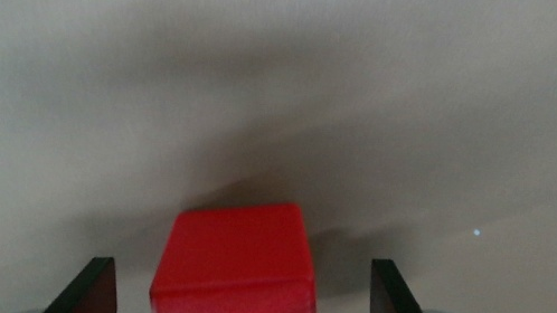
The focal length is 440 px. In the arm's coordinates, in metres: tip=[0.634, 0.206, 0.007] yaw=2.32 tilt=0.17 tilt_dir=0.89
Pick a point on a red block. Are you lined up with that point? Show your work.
Red block: pixel (233, 285)
Where the gripper would land: (244, 269)
Gap right in the image ≈ -0.001 m
Gap up in the image ≈ 0.020 m, ignoring height (the point only appears below the landing spot because of the viewpoint)
Image right, in the arm's axes = (cos(yaw), sin(yaw)) = (cos(2.32), sin(2.32)) = (-0.681, 0.732)
Image up, in the arm's axes = (-sin(yaw), cos(yaw)) = (-0.732, -0.681)
Move = gap right × image right + gap up × image up = -0.001 × (-0.681, 0.732) + 0.020 × (-0.732, -0.681) = (-0.014, -0.014) m
Target = tip + move = (0.634, 0.206) + (-0.014, -0.014) = (0.620, 0.192) m
Length of the move = √((-0.014)² + (-0.014)²) = 0.01980 m
Lined up (within 0.02 m)? 0.01980 < 0.02, so yes
